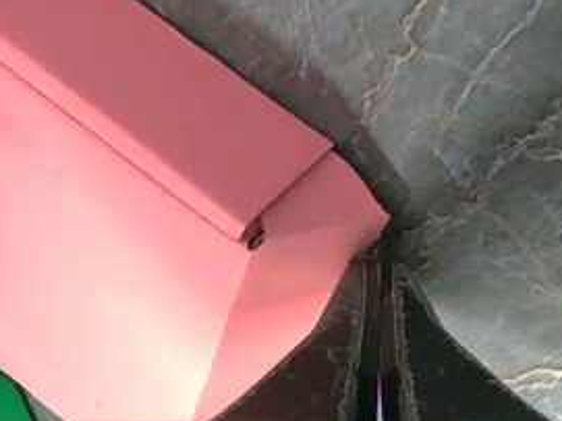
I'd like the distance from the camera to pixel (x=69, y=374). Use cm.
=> 19.8 cm.
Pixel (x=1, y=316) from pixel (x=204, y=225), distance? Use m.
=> 0.096 m.
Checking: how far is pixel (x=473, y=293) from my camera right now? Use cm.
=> 14.0 cm.
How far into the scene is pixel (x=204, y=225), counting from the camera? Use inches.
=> 5.0 in.
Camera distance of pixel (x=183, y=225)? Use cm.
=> 13.0 cm.
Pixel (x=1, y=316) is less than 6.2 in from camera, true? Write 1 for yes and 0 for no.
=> 0
